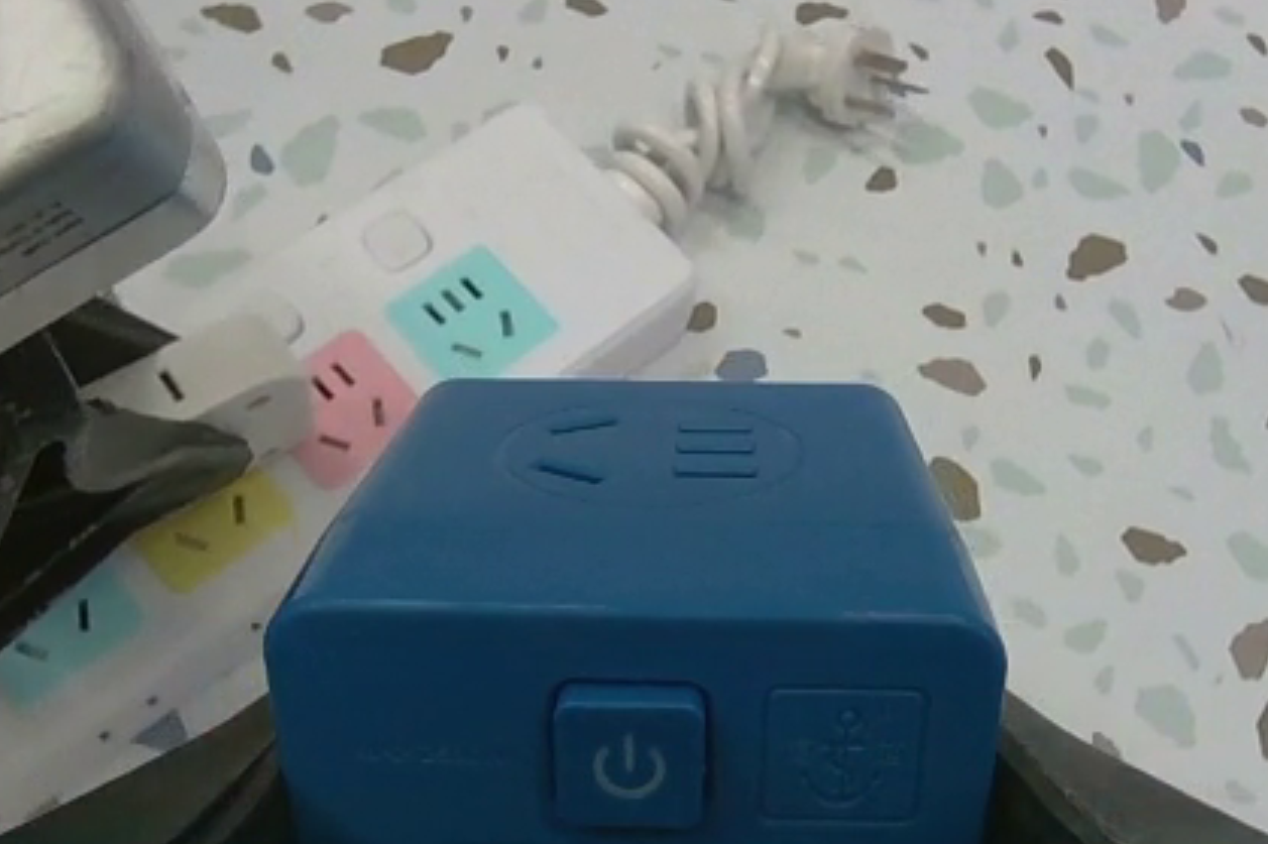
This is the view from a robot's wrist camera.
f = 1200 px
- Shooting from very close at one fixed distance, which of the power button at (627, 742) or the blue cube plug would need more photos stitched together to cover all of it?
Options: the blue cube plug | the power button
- the blue cube plug
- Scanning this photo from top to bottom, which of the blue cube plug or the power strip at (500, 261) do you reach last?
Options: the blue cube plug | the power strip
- the blue cube plug
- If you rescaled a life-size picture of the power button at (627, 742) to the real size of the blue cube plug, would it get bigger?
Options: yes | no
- yes
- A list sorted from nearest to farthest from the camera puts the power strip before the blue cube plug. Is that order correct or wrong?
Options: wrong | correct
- wrong
